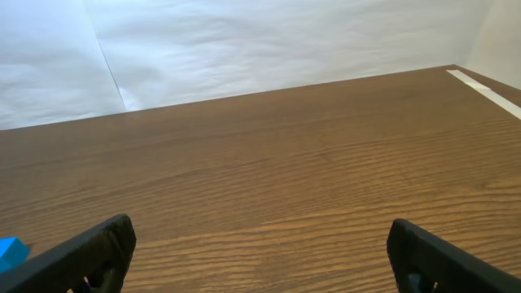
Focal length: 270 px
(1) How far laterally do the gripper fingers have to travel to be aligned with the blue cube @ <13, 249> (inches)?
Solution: Maybe 10.8 inches left.
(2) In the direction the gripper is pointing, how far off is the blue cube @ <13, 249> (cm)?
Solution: Roughly 9.2 centimetres.
